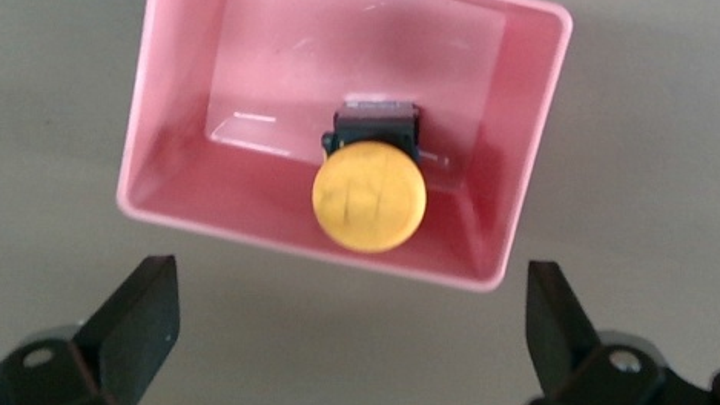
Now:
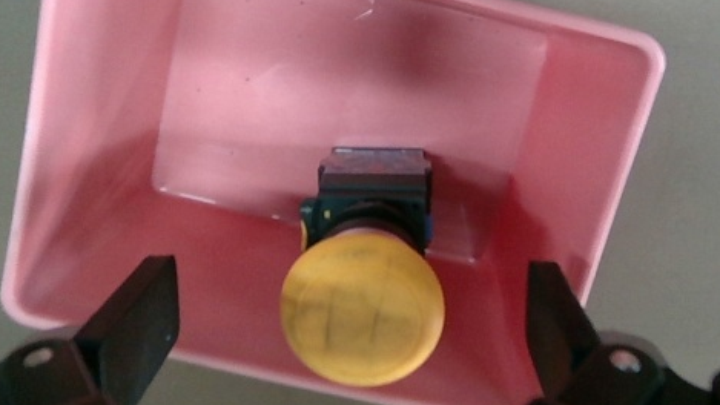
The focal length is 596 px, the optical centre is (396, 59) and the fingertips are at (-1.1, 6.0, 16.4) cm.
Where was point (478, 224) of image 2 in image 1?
[455, 158]
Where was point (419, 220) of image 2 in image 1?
[409, 145]
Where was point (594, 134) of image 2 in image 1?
[530, 79]
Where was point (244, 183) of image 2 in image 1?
[276, 131]
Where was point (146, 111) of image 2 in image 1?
[202, 78]
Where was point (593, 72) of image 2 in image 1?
[532, 37]
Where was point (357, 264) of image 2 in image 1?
[365, 162]
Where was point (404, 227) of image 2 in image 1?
[398, 146]
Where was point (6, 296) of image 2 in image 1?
[120, 198]
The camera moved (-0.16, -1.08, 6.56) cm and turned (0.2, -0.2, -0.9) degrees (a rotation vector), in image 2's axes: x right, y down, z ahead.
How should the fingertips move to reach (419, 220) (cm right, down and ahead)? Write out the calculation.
Same point in image 1: (409, 145)
Lens distortion: small
Corrected for the turn = (409, 145) rotated by (-0.2, 0.2, 0.9) degrees = (410, 147)
Shift in y = 147 - 220 = -73 px
Pixels from centre = 147 - 59 = 88 px
Depth = (focal length * move down - pixels from centre * move ahead) / shift = (596 * (-1.08) - 88 * 6.56) / (-73) = (-643.68 - 577.28) / (-73) = -1220.96 / (-73) = 16.7 cm
Right of the camera = (x - centre x) * depth / focal length = (419 - 396) * 16.7 / 596 = 0.6 cm
Down from the camera = (y - centre y) * depth / focal length = (220 - 59) * 16.7 / 596 = 4.5 cm
From the fingertips = (right, down, depth) - fingertips = (0.6, 4.5, 16.7) - (-1.1, 6.0, 16.4) = (1.7, -1.5, 0.3) cm
Would the fingertips close on that exact spot? maybe
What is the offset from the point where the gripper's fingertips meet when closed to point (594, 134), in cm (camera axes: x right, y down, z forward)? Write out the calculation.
Same point in image 1: (530, 79)
Lens distortion: small
Corrected for the turn = (530, 79) rotated by (-0.2, 0.2, 0.9) degrees = (532, 83)
Shift in x = 532 - 594 = -62 px
Pixels from centre = 532 - 396 = 136 px
Depth = (focal length * move right - pixels from centre * move ahead) / shift = (596 * (-0.16) - 136 * 6.56) / (-62) = (-95.36 - 892.16) / (-62) = -987.52 / (-62) = 15.9 cm
Right of the camera = (x - centre x) * depth / focal length = (594 - 396) * 15.9 / 596 = 5.3 cm
Down from the camera = (y - centre y) * depth / focal length = (134 - 59) * 15.9 / 596 = 2.0 cm
From the fingertips = (right, down, depth) - fingertips = (5.3, 2.0, 15.9) - (-1.1, 6.0, 16.4) = (6.4, -4.0, -0.5) cm
Would the fingertips close on that exact spot? no
